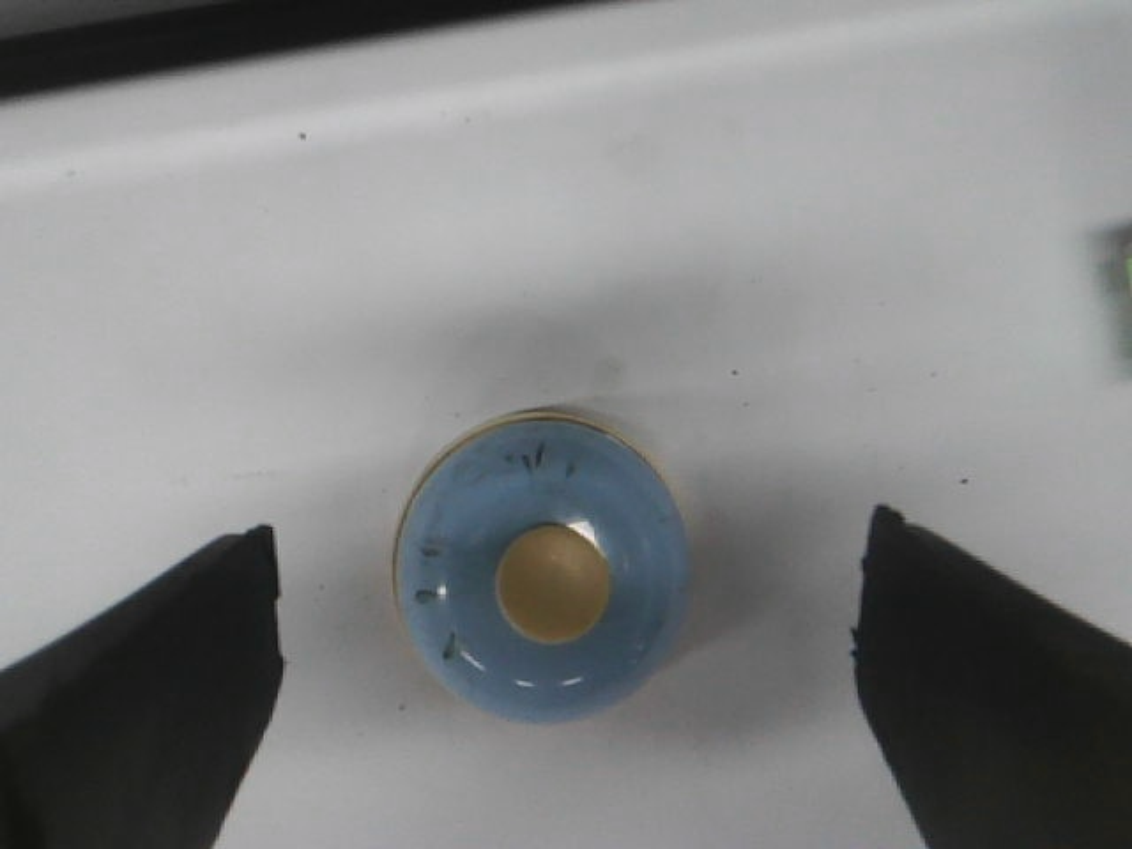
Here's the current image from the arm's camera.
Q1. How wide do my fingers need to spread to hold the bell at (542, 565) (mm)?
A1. The bell at (542, 565): about 56 mm.

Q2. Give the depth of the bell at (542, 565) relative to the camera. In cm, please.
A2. The depth is 15.5 cm.

